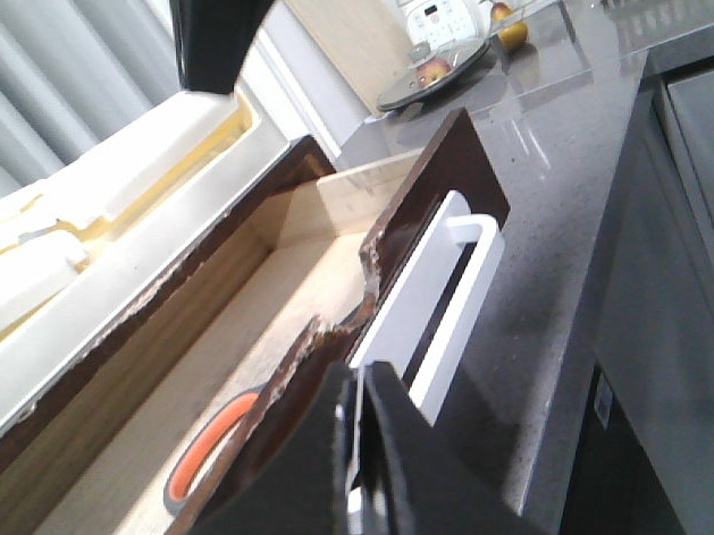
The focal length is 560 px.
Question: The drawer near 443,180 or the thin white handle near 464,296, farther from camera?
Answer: The drawer.

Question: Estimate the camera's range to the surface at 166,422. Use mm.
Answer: 367 mm.

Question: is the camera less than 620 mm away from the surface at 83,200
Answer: Yes.

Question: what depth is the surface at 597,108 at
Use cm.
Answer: 67.3 cm.

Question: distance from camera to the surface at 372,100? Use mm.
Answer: 1212 mm.

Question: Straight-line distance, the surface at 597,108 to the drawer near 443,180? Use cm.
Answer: 46.1 cm.

